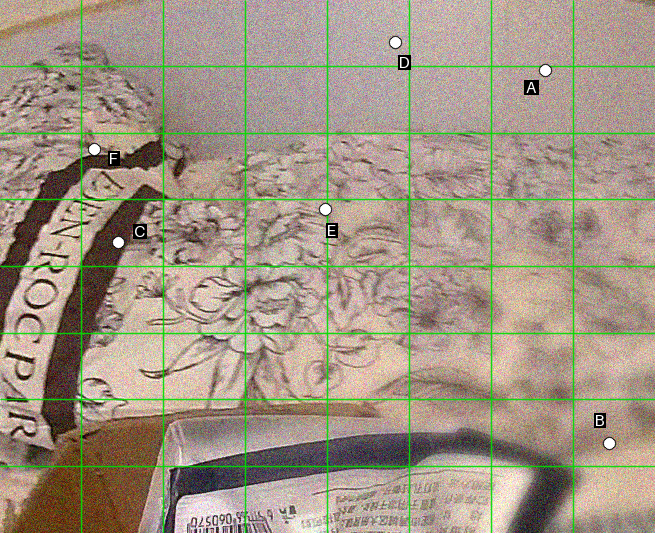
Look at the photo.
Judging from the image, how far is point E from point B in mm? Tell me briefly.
About 395 mm, straight-line.
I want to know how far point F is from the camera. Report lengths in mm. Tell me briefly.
Its depth is about 750 mm.
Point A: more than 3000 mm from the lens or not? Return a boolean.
false
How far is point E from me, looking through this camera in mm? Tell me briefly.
Around 684 mm.
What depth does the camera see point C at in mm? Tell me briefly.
The depth is 584 mm.
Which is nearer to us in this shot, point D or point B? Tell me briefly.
Point B.
